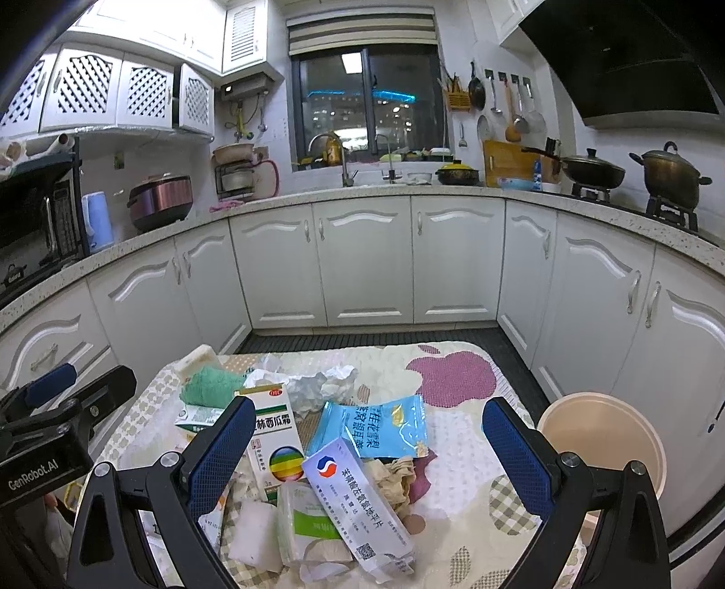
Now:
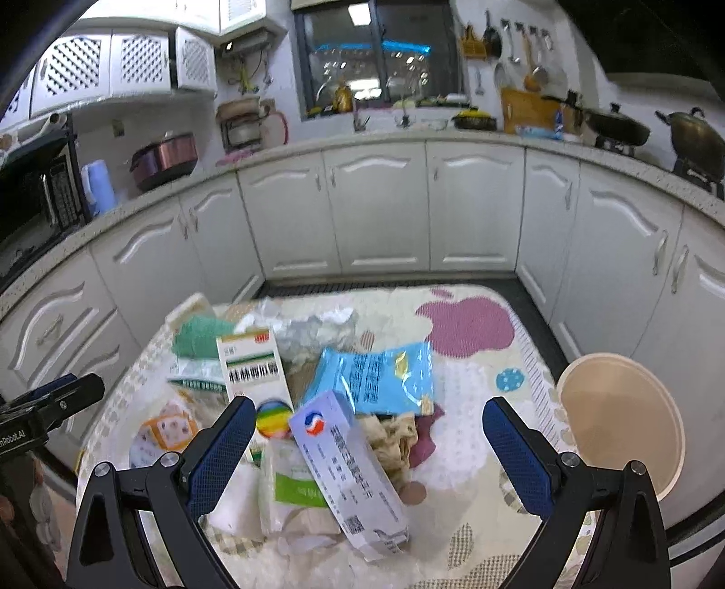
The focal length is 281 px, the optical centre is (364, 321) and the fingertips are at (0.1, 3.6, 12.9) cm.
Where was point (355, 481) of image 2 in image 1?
[366, 513]
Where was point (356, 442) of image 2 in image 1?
[365, 482]
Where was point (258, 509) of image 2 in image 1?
[277, 542]
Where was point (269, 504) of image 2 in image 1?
[289, 537]
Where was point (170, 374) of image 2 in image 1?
[179, 420]
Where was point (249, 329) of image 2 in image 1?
[262, 383]
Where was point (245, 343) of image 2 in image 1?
[260, 396]
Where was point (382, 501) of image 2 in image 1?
[391, 529]
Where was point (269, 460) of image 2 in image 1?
[286, 499]
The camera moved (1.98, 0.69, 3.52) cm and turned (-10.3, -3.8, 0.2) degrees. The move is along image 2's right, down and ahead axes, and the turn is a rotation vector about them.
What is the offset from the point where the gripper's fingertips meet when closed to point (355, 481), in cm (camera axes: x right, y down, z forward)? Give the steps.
Same point in image 1: (366, 513)
Lens distortion: too large to triangulate
Estimated depth ≈ 16.2 cm
Right of the camera ≈ -0.6 cm
Down from the camera ≈ 10.5 cm
From the fingertips = (right, down, depth) - fingertips = (-0.6, 10.5, 16.2) - (0.1, 3.6, 12.9) = (-0.7, 6.9, 3.3) cm
Would the fingertips close on that exact spot? no
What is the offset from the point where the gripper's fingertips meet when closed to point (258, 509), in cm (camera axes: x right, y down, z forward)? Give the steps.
Same point in image 1: (277, 542)
Lens distortion: noticeable, but triangulation still works here
Without the rotation = (277, 542) rotated by (10.3, 3.8, -0.2) degrees = (306, 467)
Shift in x = 306 - 258 = 48 px
Pixels from centre = 306 - 364 = -58 px
Depth = (focal length × move right - pixels from centre × move ahead) / shift = (281 × 1.98 - (-58) × 3.52) / 48 = (556.38 - (-204.16)) / 48 = 760.54 / 48 = 15.8 cm
Right of the camera ≈ -7.7 cm
Down from the camera ≈ 13.6 cm
From the fingertips = (right, down, depth) - fingertips = (-7.7, 13.6, 15.8) - (0.1, 3.6, 12.9) = (-7.8, 10.0, 2.9) cm
Would the fingertips close on that exact spot? no
